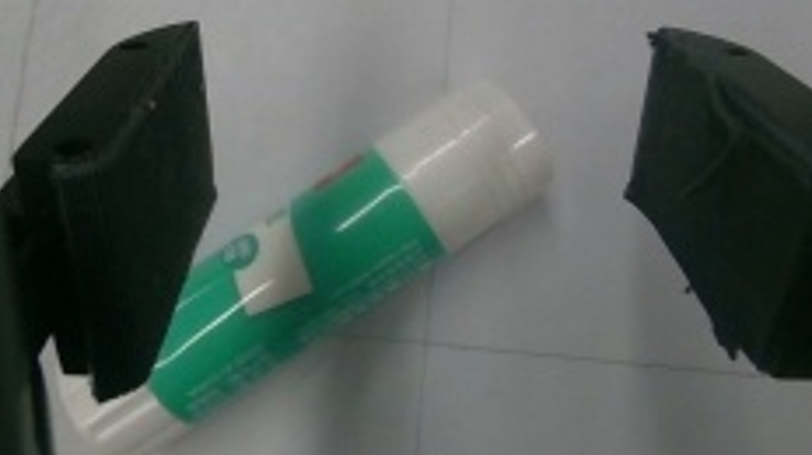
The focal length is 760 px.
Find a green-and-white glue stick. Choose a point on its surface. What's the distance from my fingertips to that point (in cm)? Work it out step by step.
Where the fingertips would meet: pixel (408, 121), depth ≈ 10.8 cm
Green-and-white glue stick: pixel (442, 180), depth ≈ 14.1 cm
Ahead = object depth − fingertip depth = 14.1 − 10.8 = 3.3 cm
Right of the fingertips ≈ 0.8 cm
Down from the fingertips ≈ 0.9 cm
Distance = √(ahead² + right² + down²) = √(3.3² + 0.8² + 0.9²) = 3.5 cm
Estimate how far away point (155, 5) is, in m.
0.168
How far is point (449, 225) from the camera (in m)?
0.142
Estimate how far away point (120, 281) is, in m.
0.082
